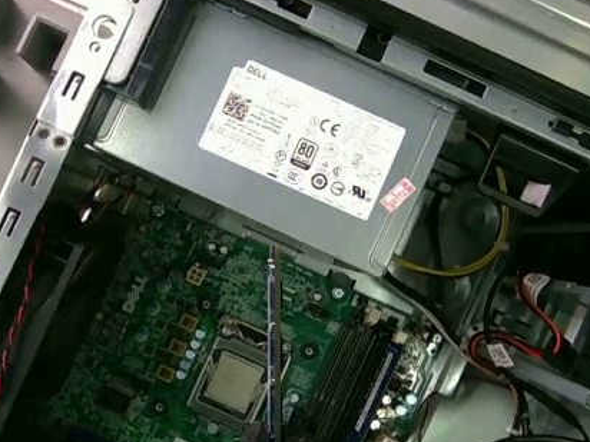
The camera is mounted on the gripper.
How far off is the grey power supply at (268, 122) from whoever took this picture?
Depth: 23.8 centimetres.
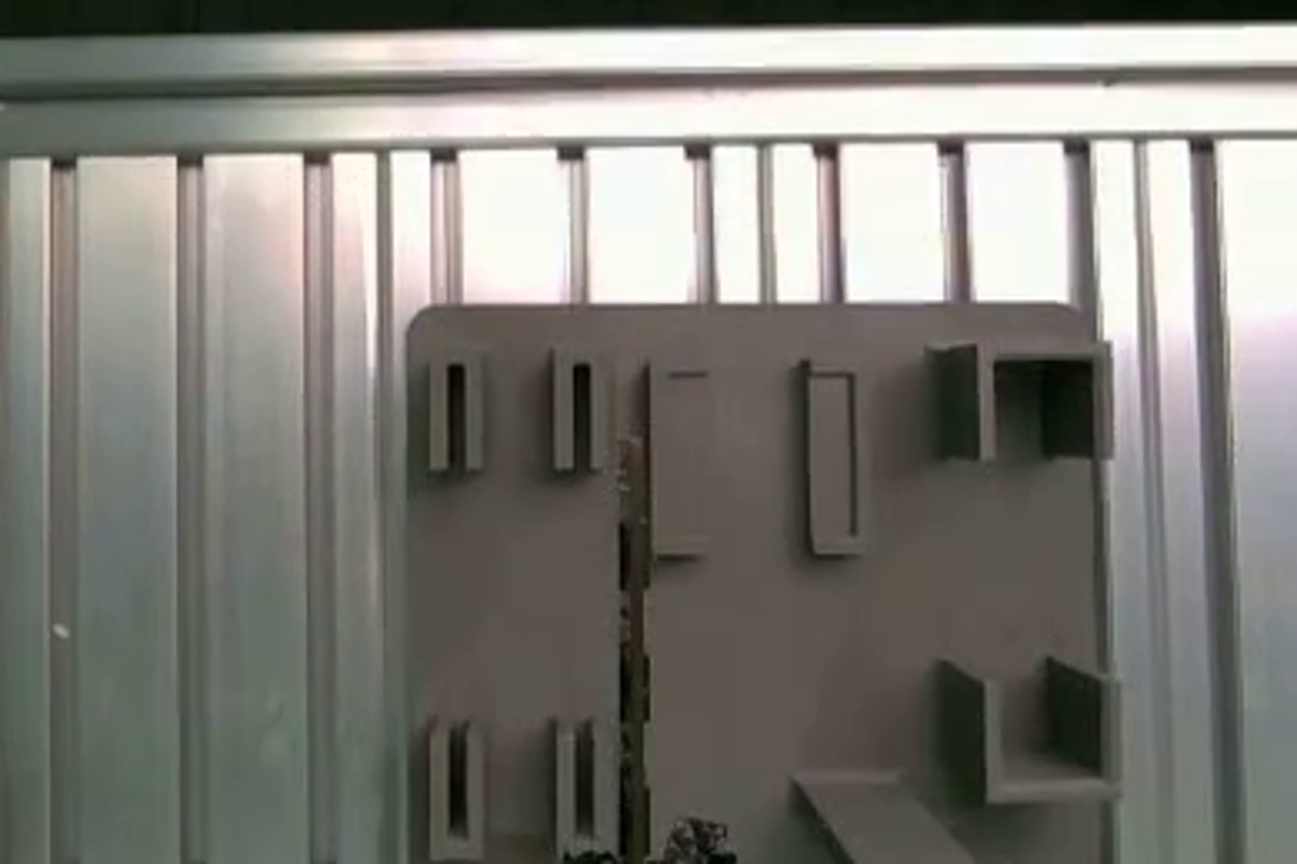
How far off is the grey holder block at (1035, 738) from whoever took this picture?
Depth: 39.1 centimetres.
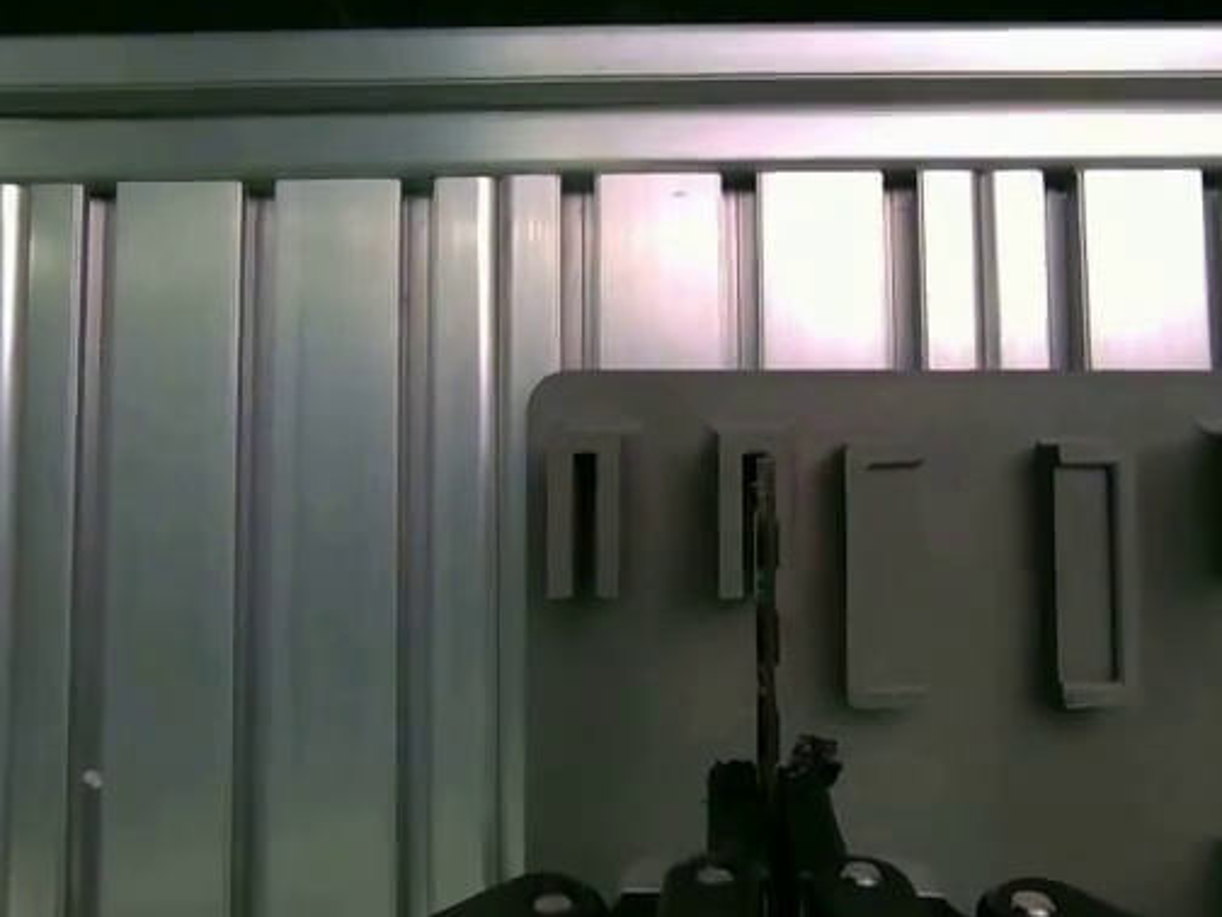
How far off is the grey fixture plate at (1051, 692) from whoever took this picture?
Depth: 22.2 centimetres.
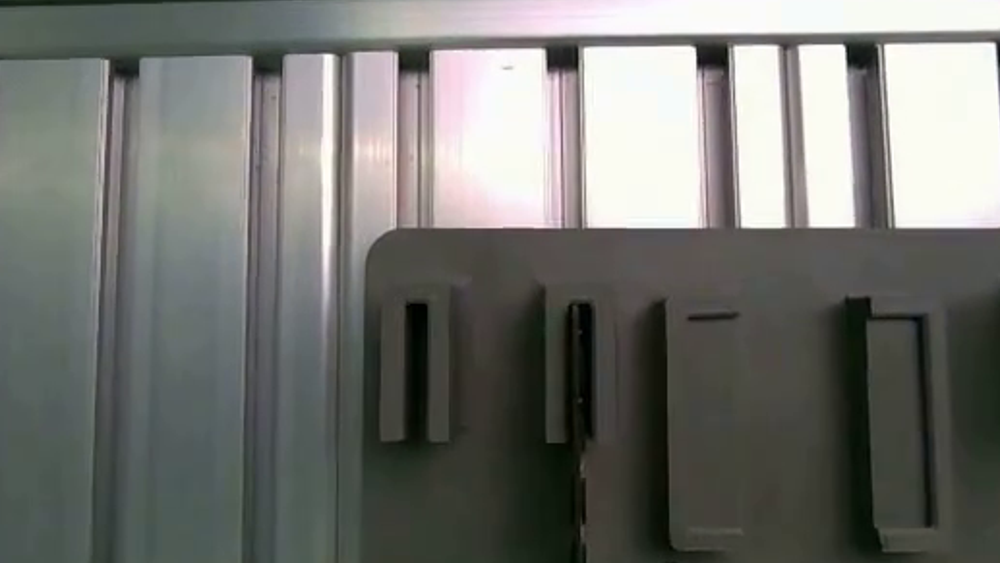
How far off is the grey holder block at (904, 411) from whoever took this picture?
Depth: 17.8 centimetres.
